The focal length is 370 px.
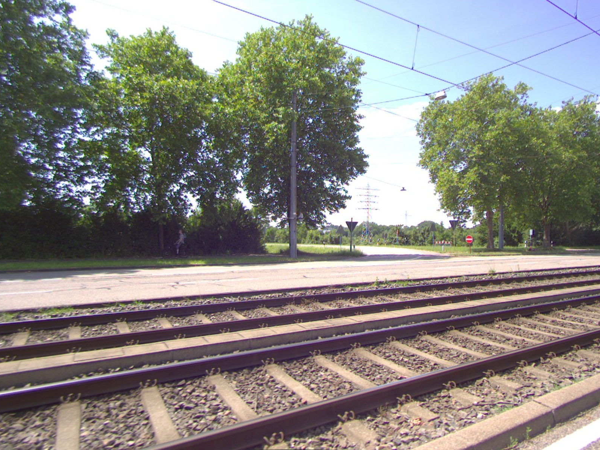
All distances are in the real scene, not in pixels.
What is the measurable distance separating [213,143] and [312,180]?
8.20 m

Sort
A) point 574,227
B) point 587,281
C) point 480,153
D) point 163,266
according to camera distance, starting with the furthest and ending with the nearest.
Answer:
point 574,227, point 480,153, point 163,266, point 587,281

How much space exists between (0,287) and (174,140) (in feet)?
49.2

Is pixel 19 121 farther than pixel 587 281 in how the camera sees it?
Yes

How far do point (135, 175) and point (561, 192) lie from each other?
44.1m

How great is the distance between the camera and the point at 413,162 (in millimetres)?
44132

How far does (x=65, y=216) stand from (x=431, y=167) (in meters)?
34.6

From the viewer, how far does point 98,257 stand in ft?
68.0

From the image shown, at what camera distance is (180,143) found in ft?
78.6

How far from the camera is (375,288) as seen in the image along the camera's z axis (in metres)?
9.45

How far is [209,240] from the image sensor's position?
29.5 metres

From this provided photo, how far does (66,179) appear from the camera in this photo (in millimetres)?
22380

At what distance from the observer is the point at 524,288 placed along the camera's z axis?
10.2 meters

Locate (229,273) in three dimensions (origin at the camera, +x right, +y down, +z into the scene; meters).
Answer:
(-2.58, 1.68, 13.40)

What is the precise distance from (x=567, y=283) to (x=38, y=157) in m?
29.4

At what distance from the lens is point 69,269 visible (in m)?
14.8

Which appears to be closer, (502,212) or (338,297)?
(338,297)

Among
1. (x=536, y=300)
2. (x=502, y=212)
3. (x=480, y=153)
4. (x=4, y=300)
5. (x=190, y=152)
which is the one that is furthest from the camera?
(x=502, y=212)

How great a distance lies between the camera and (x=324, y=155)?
1142 inches

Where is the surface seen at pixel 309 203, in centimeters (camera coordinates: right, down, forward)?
(74, -167, 2903)

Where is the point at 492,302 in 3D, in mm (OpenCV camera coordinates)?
(4154, 1600, 7979)

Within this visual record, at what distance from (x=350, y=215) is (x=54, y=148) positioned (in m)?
23.6

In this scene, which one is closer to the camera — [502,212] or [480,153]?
[480,153]
